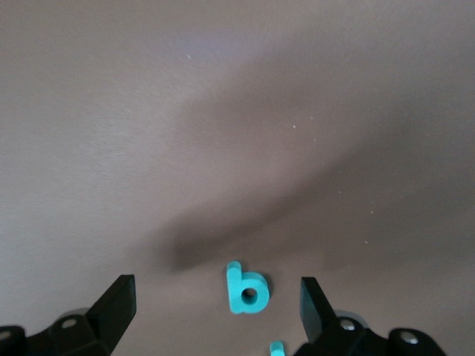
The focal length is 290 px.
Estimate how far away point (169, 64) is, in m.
0.151
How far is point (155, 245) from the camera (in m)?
0.175
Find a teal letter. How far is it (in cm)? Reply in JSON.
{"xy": [246, 303], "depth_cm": 17.4}
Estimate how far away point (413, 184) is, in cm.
16.3
